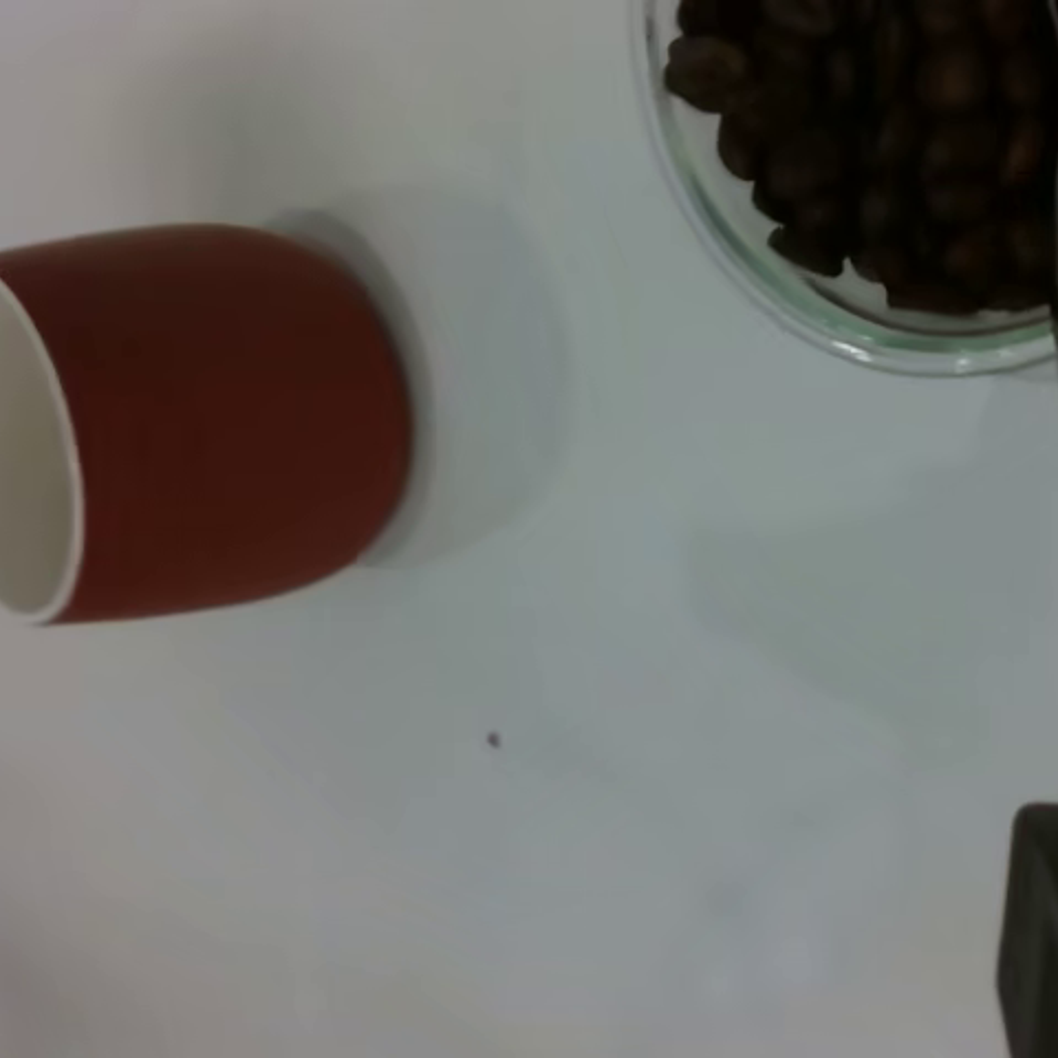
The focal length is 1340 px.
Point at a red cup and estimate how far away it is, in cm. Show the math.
Position in the image: (177, 428)
Edge pixels: (146, 229), (193, 607)
Span in the image = sqrt((193 - 146)^2 + (607 - 229)^2) = 381 px
Real span: about 8.7 cm
Depth = focal length * real span / span in the image = 1340 * 8.7 / 381 = 30.6 cm
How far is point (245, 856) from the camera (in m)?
0.436
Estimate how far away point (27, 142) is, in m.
0.432
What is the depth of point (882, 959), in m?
0.275
